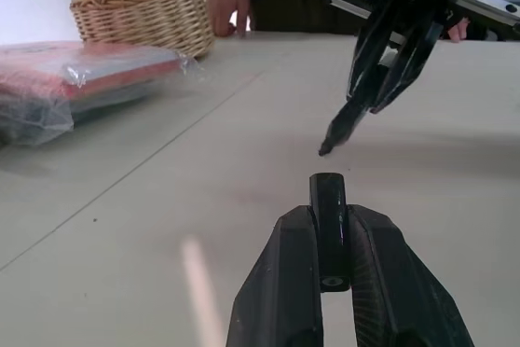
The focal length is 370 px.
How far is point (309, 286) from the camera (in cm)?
6.6
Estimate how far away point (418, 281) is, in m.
0.067
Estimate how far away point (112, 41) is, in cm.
51.3
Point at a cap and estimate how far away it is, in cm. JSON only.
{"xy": [329, 208], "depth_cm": 9.4}
